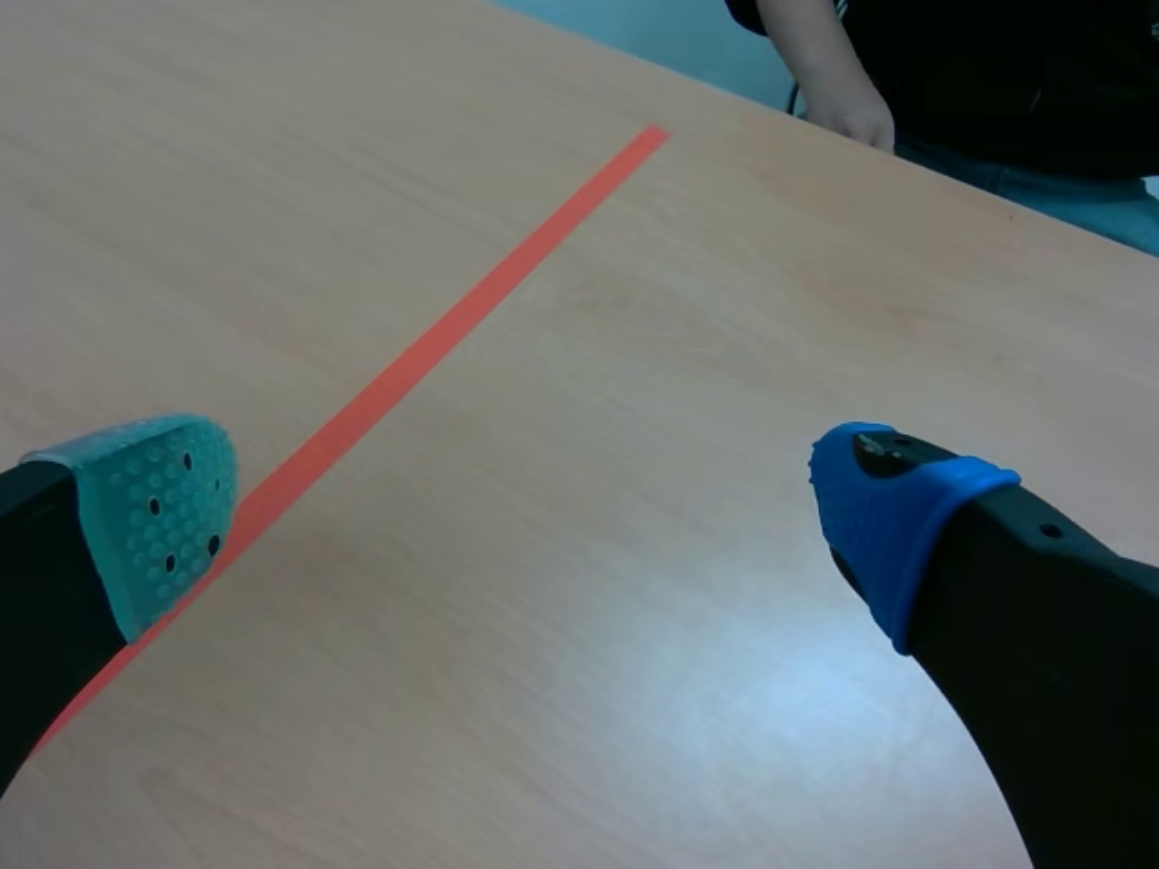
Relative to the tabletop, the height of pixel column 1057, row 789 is 9.1in.
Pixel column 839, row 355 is 0.0in above the tabletop.
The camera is 11.9in above the tabletop.
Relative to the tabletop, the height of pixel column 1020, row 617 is 9.3in.
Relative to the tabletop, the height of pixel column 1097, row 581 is 9.8in.
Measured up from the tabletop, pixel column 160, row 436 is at 8.7in.
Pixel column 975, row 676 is 8.9in above the tabletop.
